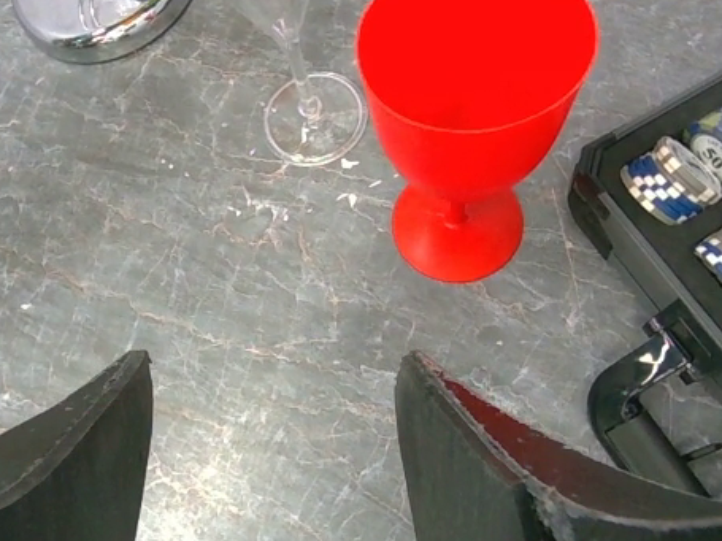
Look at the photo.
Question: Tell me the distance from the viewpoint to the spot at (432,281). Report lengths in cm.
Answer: 40.1cm

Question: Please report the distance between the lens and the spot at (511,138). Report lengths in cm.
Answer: 25.1cm

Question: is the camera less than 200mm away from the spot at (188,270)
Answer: no

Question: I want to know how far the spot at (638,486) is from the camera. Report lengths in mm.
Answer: 82mm

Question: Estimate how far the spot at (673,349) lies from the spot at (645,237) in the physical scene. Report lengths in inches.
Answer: 2.1in

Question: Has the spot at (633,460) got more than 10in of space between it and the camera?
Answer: yes

